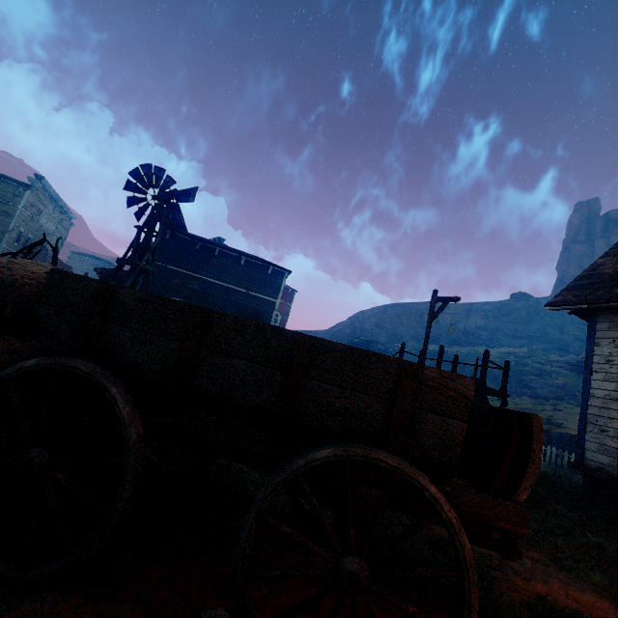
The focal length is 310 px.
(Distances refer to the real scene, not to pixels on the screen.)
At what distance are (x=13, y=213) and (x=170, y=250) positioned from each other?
23.8m

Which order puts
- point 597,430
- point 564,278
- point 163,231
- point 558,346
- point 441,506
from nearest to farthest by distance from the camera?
point 441,506 < point 597,430 < point 163,231 < point 558,346 < point 564,278

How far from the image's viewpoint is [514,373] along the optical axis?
4184 cm

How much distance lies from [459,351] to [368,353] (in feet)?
191

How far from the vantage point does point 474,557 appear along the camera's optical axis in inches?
130

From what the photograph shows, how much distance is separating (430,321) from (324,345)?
10.5 metres

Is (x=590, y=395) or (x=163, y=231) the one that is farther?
(x=163, y=231)

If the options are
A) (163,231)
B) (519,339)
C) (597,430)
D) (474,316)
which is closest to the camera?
(597,430)

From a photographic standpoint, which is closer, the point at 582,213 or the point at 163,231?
the point at 163,231

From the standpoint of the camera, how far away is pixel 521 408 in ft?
91.0

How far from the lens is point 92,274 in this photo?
201 ft

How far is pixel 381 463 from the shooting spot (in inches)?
61.7

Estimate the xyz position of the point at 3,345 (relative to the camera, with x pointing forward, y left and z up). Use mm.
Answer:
(2436, 2409, -285)

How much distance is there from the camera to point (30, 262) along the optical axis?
318 centimetres

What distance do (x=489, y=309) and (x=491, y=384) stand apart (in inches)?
1376

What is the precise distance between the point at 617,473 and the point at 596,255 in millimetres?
88757

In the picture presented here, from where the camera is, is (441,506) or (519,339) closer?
(441,506)

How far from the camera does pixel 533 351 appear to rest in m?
52.3

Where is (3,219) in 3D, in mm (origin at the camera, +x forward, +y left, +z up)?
(29297, 28976, 8469)

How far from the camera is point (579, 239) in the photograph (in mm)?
76625

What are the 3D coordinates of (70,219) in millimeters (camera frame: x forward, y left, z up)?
(41875, 32257, 12104)

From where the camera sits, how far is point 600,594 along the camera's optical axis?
10.6 ft

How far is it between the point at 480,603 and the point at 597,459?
7404 mm
